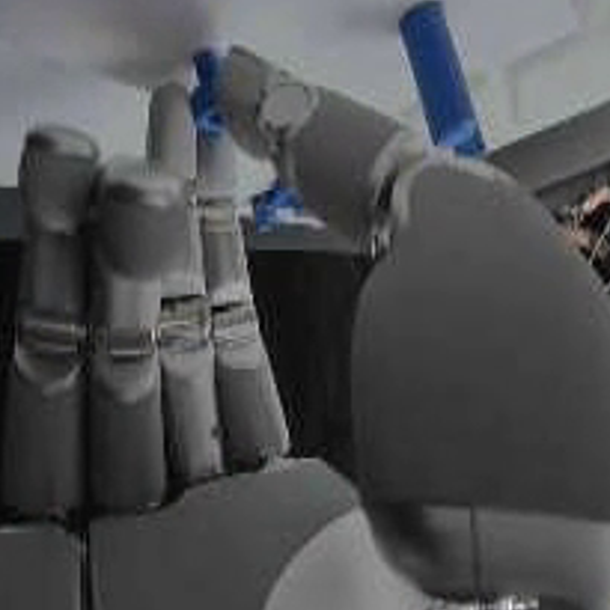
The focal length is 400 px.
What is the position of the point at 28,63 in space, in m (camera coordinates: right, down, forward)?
(-0.090, -0.059, 0.099)

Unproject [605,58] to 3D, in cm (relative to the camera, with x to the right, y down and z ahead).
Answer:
(18.7, -11.4, 18.4)

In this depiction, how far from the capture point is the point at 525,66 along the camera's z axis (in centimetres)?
18.2

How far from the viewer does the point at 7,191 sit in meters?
0.180

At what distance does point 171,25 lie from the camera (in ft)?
0.315

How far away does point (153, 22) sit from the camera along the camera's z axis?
0.092 m

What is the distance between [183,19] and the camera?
9.5cm

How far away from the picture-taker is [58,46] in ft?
0.284

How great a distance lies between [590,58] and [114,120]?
0.837 ft

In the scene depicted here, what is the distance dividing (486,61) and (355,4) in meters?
0.104

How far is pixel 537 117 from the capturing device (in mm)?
269

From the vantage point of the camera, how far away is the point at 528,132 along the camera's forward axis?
31.0cm

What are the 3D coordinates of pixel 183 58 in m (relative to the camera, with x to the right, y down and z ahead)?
(-0.038, -0.061, 0.110)

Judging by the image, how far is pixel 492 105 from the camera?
0.739ft
